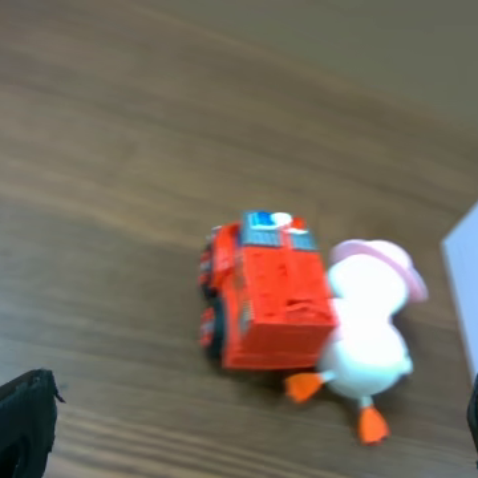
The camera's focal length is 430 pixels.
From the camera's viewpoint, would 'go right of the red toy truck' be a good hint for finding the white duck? yes
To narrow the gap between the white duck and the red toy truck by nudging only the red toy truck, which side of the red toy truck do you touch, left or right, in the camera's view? left
